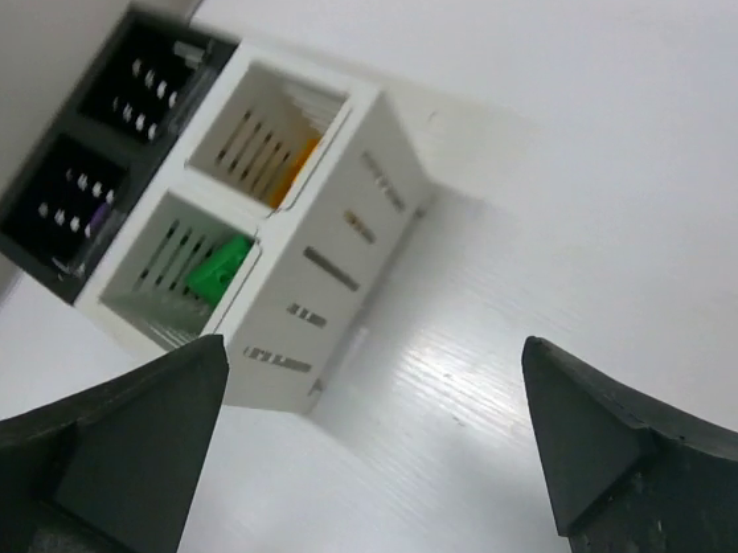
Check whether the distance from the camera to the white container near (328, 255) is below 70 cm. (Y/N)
Y.
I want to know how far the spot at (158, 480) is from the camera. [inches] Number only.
4.3
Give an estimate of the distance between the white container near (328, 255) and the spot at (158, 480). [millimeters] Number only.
200
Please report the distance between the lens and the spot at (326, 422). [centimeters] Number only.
36.7
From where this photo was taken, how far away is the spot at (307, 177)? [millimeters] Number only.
272
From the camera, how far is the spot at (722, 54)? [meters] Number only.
0.349
